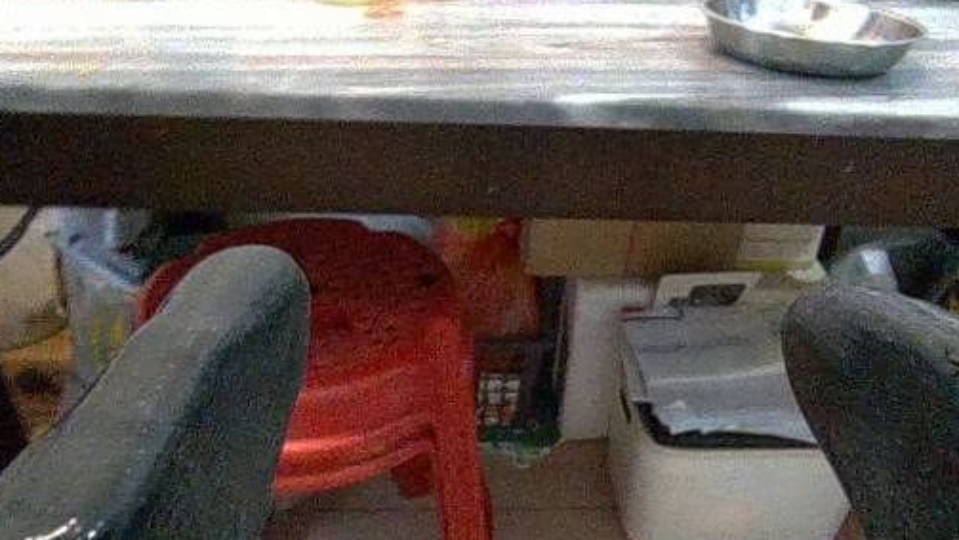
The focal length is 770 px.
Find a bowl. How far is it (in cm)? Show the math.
Position in the image: (775, 42)
Edges: (709, 25), (910, 46)
Size in the image = sqrt((910 - 709)^2 + (46 - 25)^2) = 202 px
Actual size: about 13.1 cm
Depth = focal length * actual size / size in the image = 770 * 13.1 / 202 = 49.9 cm
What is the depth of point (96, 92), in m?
0.433
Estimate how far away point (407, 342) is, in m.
0.684
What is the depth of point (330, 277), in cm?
74.5
